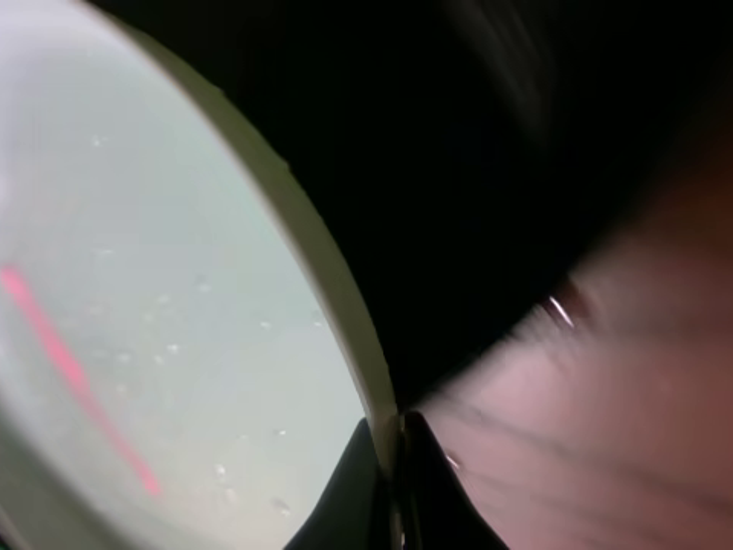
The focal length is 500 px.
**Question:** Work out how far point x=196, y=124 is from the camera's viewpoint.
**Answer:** 10 centimeters

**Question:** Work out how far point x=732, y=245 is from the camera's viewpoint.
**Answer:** 8 centimeters

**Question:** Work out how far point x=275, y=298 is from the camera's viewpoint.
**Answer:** 11 centimeters

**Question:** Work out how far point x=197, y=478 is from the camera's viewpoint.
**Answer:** 14 centimeters

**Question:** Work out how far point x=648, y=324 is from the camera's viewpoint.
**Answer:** 10 centimeters

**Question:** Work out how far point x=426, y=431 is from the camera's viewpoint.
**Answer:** 8 centimeters

